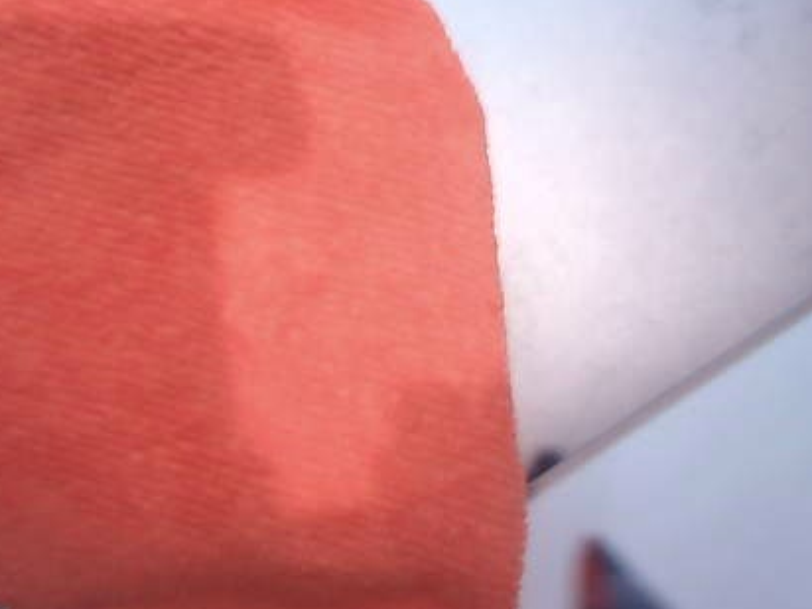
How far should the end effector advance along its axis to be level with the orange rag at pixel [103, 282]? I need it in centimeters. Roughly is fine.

7 cm

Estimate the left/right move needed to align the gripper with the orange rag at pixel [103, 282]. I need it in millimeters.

left by 34 mm

